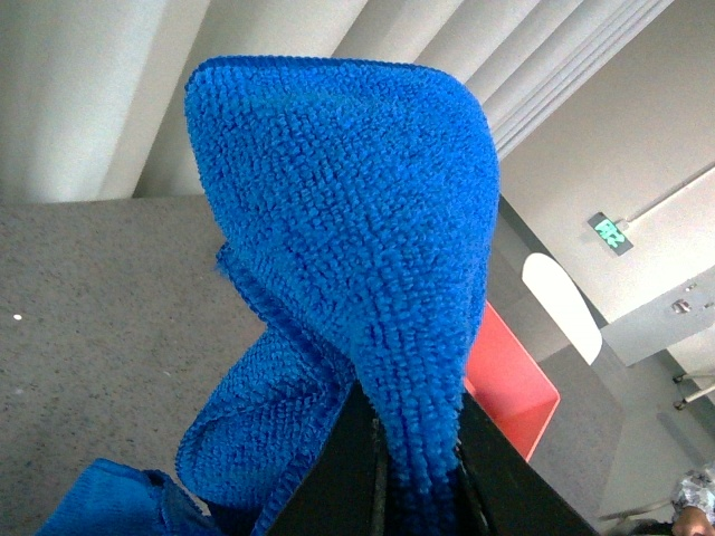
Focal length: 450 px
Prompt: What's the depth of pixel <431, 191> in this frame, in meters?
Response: about 0.092 m

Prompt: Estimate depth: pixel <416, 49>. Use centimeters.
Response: about 55.3 cm

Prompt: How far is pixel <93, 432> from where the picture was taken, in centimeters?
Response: about 33.9 cm

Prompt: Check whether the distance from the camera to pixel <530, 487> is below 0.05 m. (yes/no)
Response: no

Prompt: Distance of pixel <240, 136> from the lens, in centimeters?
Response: about 9.9 cm

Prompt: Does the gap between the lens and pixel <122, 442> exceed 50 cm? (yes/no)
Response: no

